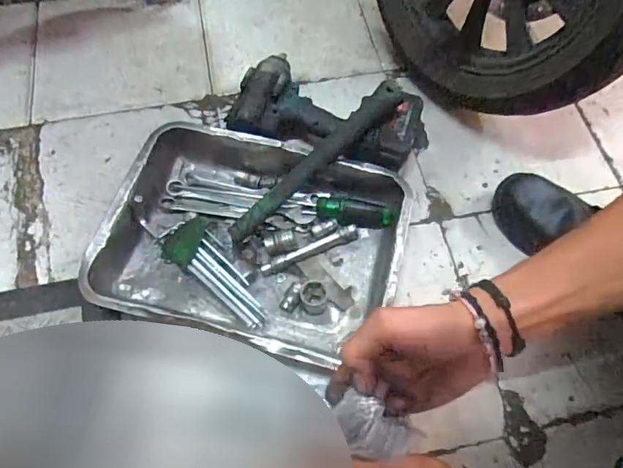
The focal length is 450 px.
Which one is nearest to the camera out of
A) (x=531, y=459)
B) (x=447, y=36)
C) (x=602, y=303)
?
(x=602, y=303)

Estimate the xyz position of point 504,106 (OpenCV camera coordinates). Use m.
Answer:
(0.277, -0.183, 0.641)

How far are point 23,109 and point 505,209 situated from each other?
2.571 ft

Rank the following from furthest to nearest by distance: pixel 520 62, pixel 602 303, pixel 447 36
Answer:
pixel 447 36 > pixel 520 62 > pixel 602 303

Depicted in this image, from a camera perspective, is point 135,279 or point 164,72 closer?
point 135,279

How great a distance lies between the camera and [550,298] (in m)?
0.337

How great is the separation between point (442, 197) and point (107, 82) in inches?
23.06

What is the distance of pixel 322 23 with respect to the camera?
83.2cm

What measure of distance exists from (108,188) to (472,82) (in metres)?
0.573

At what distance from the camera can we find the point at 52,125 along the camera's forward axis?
0.733 m

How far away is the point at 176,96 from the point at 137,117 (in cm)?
7.6

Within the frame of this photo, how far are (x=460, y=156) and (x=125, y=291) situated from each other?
1.775 feet

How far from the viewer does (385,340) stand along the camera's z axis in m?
0.322

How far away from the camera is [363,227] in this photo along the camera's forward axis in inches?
25.32

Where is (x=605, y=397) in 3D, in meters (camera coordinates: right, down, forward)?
(0.370, 0.205, 0.562)

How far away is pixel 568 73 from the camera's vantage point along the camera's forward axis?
0.567 meters

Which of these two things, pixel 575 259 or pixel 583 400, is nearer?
pixel 575 259

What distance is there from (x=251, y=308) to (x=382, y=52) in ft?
1.697

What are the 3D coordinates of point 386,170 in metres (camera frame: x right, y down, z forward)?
(0.107, -0.091, 0.638)

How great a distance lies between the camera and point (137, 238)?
0.641 metres

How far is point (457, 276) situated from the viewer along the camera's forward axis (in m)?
0.632

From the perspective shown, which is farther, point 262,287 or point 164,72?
point 164,72

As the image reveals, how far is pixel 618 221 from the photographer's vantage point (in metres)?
0.345
